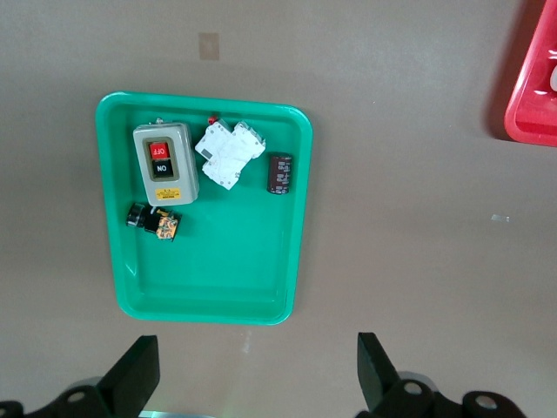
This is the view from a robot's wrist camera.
the green tray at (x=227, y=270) lateral position vs fingertips: Left 7 cm.
axial distance tip to the green tray: 35 cm.
